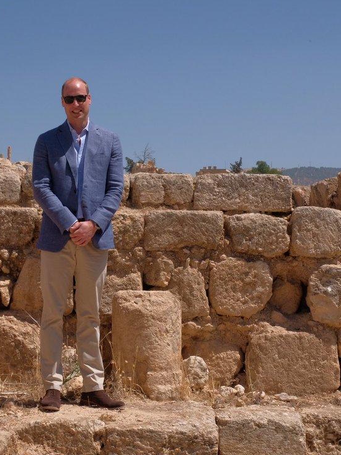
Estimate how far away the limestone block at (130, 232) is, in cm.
559.8
